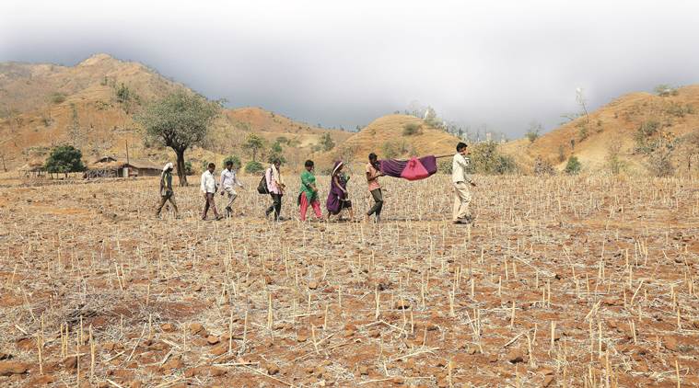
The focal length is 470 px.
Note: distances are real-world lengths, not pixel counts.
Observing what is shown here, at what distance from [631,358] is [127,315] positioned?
4782 millimetres

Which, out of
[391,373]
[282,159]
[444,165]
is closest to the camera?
[391,373]

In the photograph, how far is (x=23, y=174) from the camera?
44906mm

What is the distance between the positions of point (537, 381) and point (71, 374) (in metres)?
3.63

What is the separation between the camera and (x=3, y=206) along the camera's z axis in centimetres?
1653

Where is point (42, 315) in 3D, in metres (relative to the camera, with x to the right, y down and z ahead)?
(-3.01, 1.20, 4.59)

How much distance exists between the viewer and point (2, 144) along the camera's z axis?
204ft

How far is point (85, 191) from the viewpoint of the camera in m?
23.5

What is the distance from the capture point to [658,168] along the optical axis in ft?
73.3

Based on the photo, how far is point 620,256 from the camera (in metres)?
6.91

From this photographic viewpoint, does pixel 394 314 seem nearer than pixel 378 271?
Yes

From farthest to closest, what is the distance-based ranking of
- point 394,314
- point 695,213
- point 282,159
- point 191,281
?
point 282,159, point 695,213, point 191,281, point 394,314

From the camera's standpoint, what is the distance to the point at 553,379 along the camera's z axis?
136 inches

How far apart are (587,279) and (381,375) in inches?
122

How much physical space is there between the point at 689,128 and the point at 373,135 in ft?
114

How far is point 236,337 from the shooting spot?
4.39 metres

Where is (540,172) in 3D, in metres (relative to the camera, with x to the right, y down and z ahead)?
(11.04, -1.25, 27.12)

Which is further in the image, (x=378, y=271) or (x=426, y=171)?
(x=426, y=171)

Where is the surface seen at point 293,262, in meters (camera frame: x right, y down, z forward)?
(-0.85, 1.04, 7.07)

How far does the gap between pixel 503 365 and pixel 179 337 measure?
2.92 metres

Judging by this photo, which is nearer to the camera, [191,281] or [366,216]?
[191,281]

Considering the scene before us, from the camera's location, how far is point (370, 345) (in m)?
4.16

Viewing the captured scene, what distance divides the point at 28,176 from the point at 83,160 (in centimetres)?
1249
